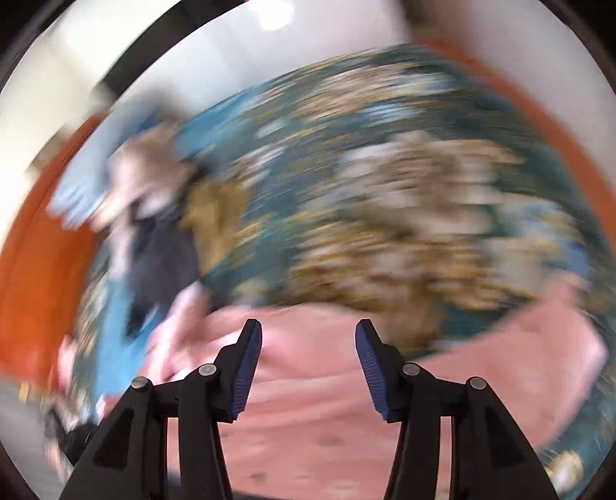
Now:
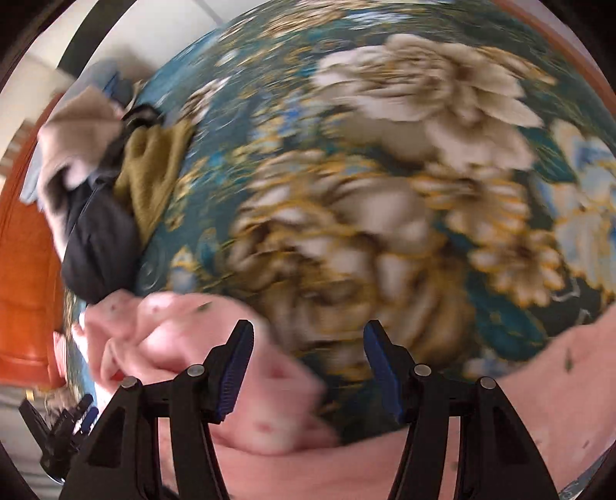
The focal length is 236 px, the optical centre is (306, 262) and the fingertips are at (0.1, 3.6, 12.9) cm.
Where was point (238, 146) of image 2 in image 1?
[287, 216]
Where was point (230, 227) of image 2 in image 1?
[284, 270]
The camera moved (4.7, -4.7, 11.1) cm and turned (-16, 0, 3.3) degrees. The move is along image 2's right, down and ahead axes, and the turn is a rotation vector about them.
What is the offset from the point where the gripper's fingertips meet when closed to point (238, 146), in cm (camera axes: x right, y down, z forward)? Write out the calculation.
In image 1: (287, 216)
Lens distortion: too large to triangulate
Depth: about 26.8 cm
Right of the camera: about -8.7 cm
Down from the camera: about -15.0 cm
From the fingertips = (right, down, depth) - fingertips = (-8.7, -15.0, 26.8) - (0.1, 3.6, 12.9) = (-8.8, -18.6, 13.9) cm
If I closed now, would that point be between the fingertips? no
